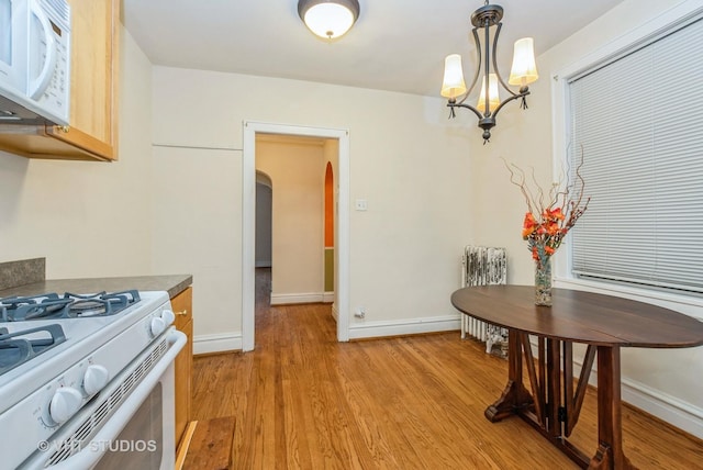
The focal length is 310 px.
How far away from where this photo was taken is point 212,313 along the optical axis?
110 inches

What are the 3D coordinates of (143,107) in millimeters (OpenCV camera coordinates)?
(-1689, -1038, 2498)

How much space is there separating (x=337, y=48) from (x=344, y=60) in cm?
18

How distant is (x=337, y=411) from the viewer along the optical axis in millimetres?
1910

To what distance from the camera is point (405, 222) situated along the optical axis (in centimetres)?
326

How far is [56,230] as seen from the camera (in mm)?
1565

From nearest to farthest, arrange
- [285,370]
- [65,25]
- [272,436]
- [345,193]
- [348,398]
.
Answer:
[65,25] → [272,436] → [348,398] → [285,370] → [345,193]

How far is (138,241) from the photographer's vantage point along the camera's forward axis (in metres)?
2.43

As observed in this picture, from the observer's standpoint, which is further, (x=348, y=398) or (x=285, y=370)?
(x=285, y=370)

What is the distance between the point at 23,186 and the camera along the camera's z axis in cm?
139

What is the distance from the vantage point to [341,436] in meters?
1.68

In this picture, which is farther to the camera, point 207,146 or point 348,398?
point 207,146

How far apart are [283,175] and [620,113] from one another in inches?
151

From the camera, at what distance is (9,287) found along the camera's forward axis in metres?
1.30

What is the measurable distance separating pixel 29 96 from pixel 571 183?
116 inches

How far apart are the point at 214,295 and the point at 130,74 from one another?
1.86 metres

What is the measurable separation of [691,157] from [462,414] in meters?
1.93

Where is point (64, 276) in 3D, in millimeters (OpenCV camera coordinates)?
(-1492, 214, 1600)

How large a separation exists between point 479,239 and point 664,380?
1.77m

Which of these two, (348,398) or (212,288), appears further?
(212,288)

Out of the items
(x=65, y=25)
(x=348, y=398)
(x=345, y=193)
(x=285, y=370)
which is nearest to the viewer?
(x=65, y=25)

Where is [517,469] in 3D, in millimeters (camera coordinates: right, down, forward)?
(778, 1096, 1439)

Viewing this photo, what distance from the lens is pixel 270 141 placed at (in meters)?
4.54
